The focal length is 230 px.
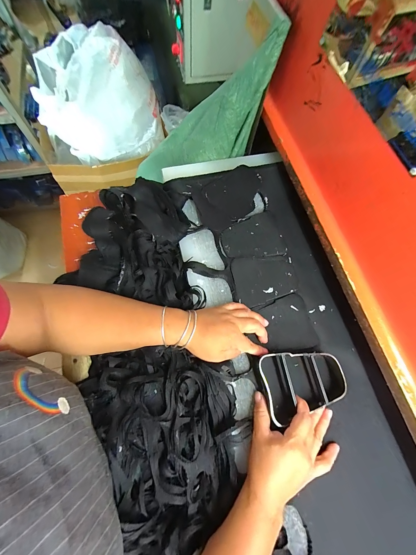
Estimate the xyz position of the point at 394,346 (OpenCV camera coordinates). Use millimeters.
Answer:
(282, 105, 341)

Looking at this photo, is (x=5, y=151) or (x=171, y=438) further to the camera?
(x=5, y=151)

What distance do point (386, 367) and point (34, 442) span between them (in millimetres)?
436

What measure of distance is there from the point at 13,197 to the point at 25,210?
0.088 m

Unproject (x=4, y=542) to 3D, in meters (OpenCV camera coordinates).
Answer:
(-0.121, 0.157, 0.134)

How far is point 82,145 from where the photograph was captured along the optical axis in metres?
0.981

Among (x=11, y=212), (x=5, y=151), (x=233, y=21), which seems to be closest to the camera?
(x=233, y=21)

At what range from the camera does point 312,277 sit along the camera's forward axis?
443mm

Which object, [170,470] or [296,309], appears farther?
[296,309]

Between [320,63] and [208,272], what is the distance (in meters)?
0.385

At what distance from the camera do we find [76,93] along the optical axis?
33.09 inches

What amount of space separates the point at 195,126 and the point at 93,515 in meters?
0.688

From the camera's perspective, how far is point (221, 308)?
0.390 meters

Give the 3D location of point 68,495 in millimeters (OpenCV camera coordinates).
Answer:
(-109, 170, 176)

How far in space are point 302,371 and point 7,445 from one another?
0.379 m

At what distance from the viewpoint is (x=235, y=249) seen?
0.452 meters

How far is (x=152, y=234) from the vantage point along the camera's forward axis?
1.347ft

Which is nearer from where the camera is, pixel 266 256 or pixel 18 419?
pixel 18 419

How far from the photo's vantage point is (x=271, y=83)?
18.41 inches

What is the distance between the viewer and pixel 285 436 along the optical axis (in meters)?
0.307

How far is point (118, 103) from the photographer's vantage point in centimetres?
95.9

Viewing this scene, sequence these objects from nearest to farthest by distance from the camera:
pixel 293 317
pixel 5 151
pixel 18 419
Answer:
pixel 18 419, pixel 293 317, pixel 5 151

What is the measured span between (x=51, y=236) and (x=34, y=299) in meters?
1.436
